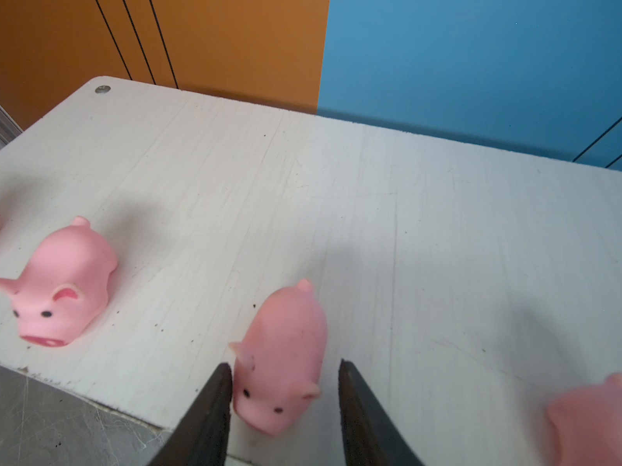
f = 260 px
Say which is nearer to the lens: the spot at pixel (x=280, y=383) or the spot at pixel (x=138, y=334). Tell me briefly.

Should be the spot at pixel (x=280, y=383).

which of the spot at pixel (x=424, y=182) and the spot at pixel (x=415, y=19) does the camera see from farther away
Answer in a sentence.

The spot at pixel (x=415, y=19) lies farther out.

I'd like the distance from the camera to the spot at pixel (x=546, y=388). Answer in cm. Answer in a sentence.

I'd estimate 11.8cm.

